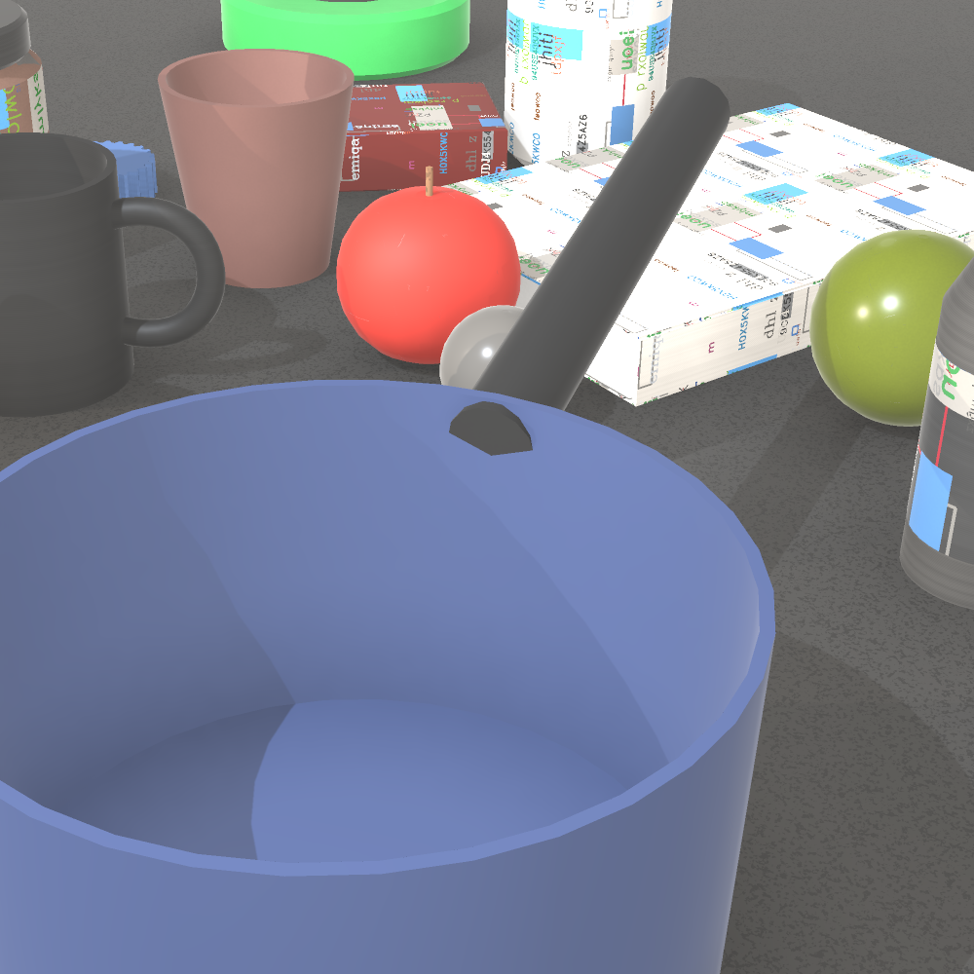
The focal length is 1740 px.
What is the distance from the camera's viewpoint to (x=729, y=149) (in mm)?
767

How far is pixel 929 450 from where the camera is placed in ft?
1.640

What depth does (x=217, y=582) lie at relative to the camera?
0.430m

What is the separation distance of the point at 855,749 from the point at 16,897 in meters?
0.234

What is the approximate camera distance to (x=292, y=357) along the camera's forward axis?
63.9 cm

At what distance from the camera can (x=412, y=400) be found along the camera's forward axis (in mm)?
414

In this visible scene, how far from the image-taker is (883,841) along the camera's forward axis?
42.0cm

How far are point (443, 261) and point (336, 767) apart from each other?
22.2 cm

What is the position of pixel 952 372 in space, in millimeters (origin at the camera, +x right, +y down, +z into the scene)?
(129, -32, 483)

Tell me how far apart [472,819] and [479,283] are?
0.239 metres

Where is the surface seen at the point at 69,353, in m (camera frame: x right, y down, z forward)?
(-0.141, -0.045, 0.589)

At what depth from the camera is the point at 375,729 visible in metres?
0.447

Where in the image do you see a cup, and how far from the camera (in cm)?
(261, 156), 65.6 cm

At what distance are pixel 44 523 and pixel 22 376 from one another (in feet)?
0.699

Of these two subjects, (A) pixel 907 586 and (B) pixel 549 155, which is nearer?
(A) pixel 907 586

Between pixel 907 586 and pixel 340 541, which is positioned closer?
pixel 340 541

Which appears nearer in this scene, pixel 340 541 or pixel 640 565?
pixel 640 565

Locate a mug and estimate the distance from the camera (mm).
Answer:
(81,275), 580 mm

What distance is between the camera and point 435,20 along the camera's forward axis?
36.58 inches
